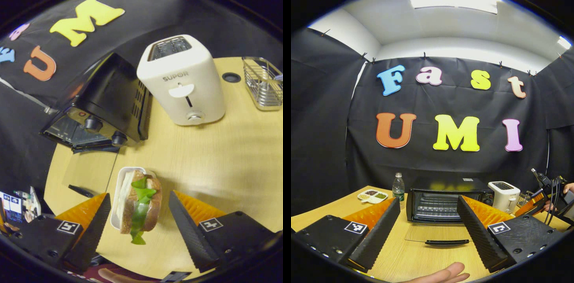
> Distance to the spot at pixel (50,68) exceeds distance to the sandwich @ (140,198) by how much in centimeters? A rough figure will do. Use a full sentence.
Relative to the camera, the spot at pixel (50,68) is deeper than the sandwich @ (140,198) by 38cm.
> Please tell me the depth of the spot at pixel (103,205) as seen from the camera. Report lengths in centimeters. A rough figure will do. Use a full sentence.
Looking through the camera, the spot at pixel (103,205) is about 11cm away.
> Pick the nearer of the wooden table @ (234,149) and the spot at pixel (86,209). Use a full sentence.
Between the wooden table @ (234,149) and the spot at pixel (86,209), the one more in the foreground is the spot at pixel (86,209).
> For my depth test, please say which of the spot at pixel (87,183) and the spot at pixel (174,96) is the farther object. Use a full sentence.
Seen from the camera, of the spot at pixel (87,183) and the spot at pixel (174,96) the further one is the spot at pixel (87,183).
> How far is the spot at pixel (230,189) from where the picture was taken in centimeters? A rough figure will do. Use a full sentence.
The z-distance from the camera to the spot at pixel (230,189) is 17cm.
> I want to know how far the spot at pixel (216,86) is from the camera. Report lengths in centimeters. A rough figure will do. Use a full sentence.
From the viewpoint of this photo, the spot at pixel (216,86) is 16cm away.
